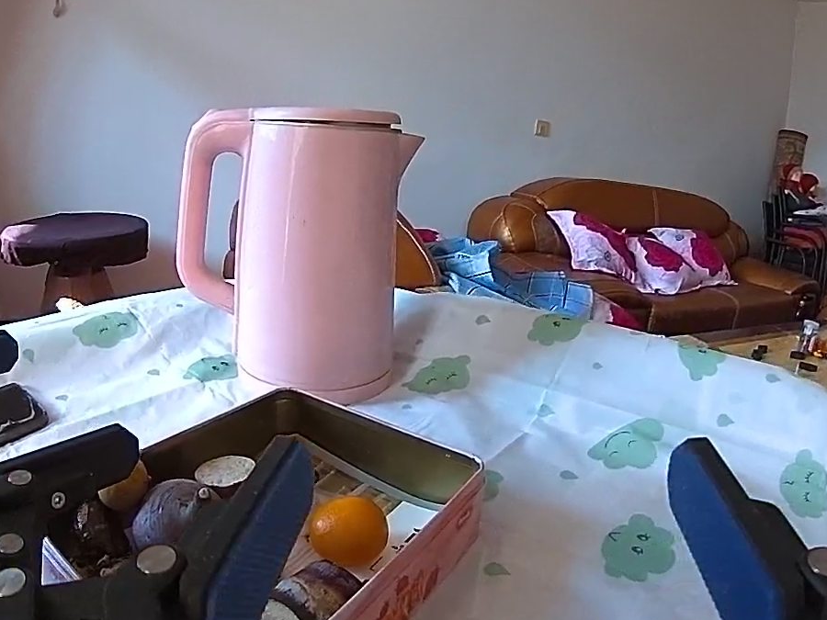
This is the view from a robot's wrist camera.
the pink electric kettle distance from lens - 0.41m
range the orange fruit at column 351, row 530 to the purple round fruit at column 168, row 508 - 0.09m
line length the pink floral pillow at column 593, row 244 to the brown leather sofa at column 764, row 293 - 1.23m
